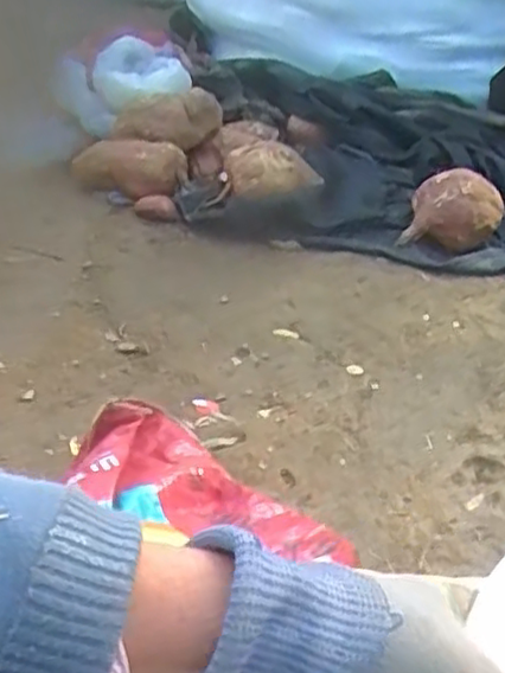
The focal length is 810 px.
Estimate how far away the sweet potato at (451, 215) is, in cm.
152.6
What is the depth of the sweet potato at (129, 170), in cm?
154.8
